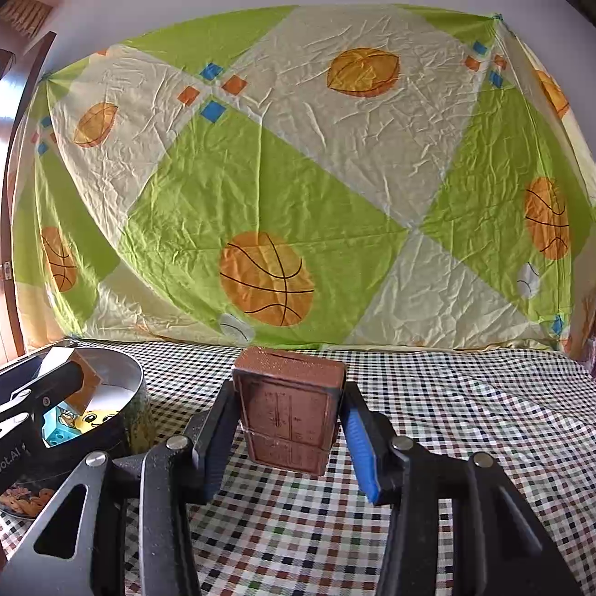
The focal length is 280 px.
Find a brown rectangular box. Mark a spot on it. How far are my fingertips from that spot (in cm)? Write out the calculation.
Where the fingertips would meet: at (289, 393), depth ≈ 12.9 cm
Brown rectangular box: at (289, 408), depth ≈ 10.8 cm
Forward = object depth - fingertip depth = 10.8 - 12.9 = -2.1 cm
Right of the fingertips ≈ 0.0 cm
Down from the fingertips ≈ 0.0 cm
Distance = √(forward² + right² + down²) = √((-2.1)² + 0.0² + 0.0²) = 2.1 cm
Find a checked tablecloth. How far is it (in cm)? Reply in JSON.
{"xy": [468, 436], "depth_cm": 23.3}
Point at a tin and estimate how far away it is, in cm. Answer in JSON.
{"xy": [133, 367], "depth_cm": 30.2}
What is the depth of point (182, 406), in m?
0.32
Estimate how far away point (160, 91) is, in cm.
37.9
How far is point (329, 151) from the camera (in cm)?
38.5
